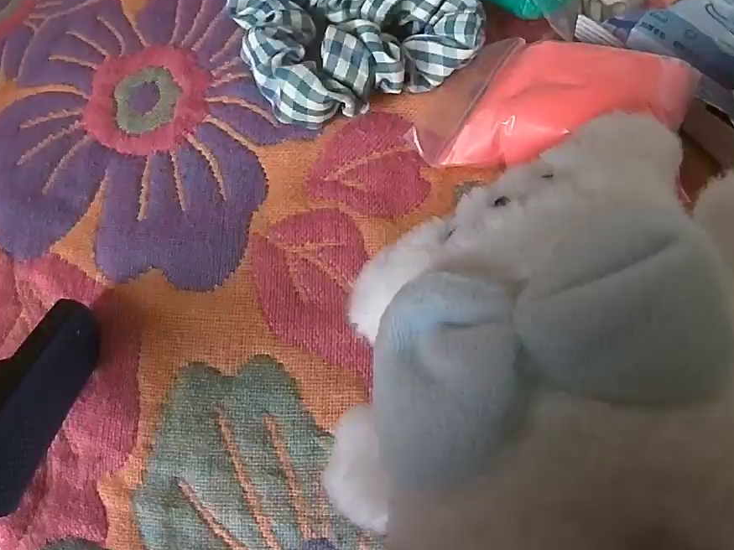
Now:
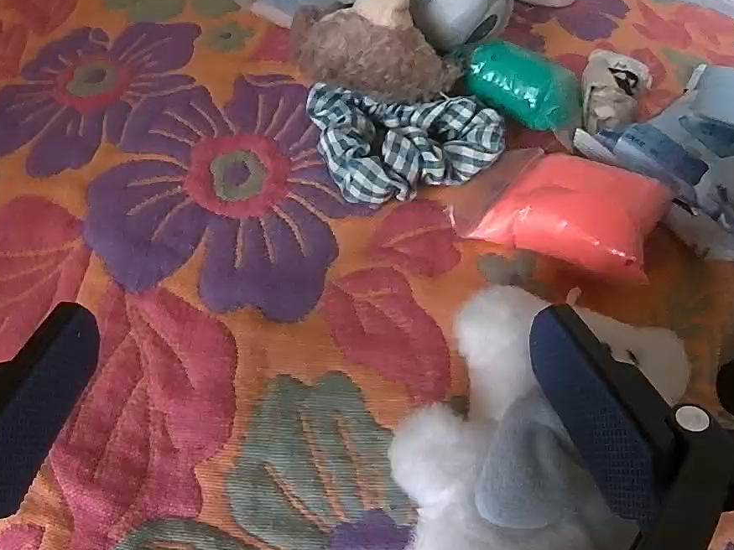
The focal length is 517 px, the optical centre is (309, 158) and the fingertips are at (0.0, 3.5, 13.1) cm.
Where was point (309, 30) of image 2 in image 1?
out of view
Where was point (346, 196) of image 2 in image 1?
[278, 115]
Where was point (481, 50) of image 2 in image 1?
out of view
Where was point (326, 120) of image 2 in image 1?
[252, 20]
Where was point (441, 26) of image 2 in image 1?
out of view
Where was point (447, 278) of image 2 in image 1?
[411, 221]
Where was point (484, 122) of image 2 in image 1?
[456, 9]
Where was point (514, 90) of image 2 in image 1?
out of view
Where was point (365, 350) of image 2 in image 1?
[302, 325]
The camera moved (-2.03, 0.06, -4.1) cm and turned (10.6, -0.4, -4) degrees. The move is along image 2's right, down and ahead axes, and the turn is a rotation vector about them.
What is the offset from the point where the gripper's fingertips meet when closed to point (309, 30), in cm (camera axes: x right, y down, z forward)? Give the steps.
Match in image 1: out of view, so can't triangulate
Depth: about 18.7 cm
Right of the camera = (x - centre x) * depth / focal length = (309 - 309) * 18.7 / 517 = 0.0 cm
Down from the camera = (y - centre y) * depth / focal length = (30 - 158) * 18.7 / 517 = -4.6 cm
From the fingertips = (right, down, depth) - fingertips = (0.0, -4.6, 18.7) - (0.0, 3.5, 13.1) = (0.0, -8.1, 5.6) cm
Is that point where the fingertips would close? no
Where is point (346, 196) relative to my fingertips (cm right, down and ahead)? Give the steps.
Match in image 1: (278, 115)
Lens distortion: small
Without the rotation = (278, 115) rotated by (-10.6, 0.4, 4) degrees = (281, 209)
Disparity in x = 281 - 346 = -65 px
Pixels from centre = 281 - 309 = -28 px
Depth = (focal length * move right - pixels from centre * move ahead) / disparity = (517 * (-2.03) - (-28) * (-4.1)) / (-65) = (-1049.51 - 114.8) / (-65) = -1164.31 / (-65) = 17.9 cm
Right of the camera = (x - centre x) * depth / focal length = (346 - 309) * 17.9 / 517 = 1.3 cm
Down from the camera = (y - centre y) * depth / focal length = (196 - 158) * 17.9 / 517 = 1.3 cm
From the fingertips = (right, down, depth) - fingertips = (1.3, 1.3, 17.9) - (0.0, 3.5, 13.1) = (1.3, -2.2, 4.8) cm
Is that point where the fingertips would close? no
